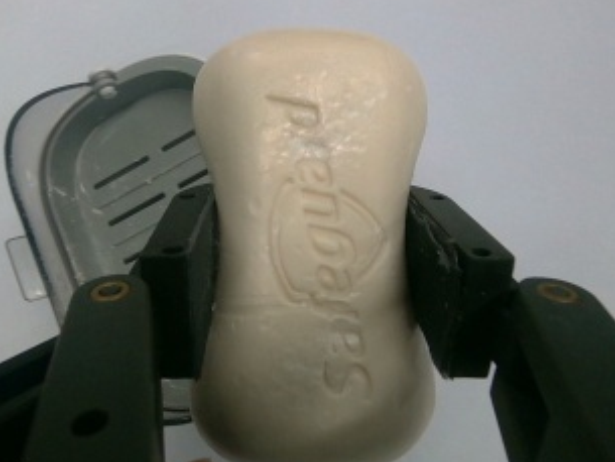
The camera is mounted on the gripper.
camera distance: the spot at (317, 200) less than the spot at (93, 59)? Reply YES or NO. -> YES
Estimate the camera's range to the spot at (349, 204). (in cm) Leave out the unit. -> 7.8
The spot at (480, 162) nearer to the lens than the spot at (363, 370)? Reply YES or NO. -> NO
The spot at (363, 370) from the spot at (253, 309), distance, in cm? Leave out the unit. -> 2.2
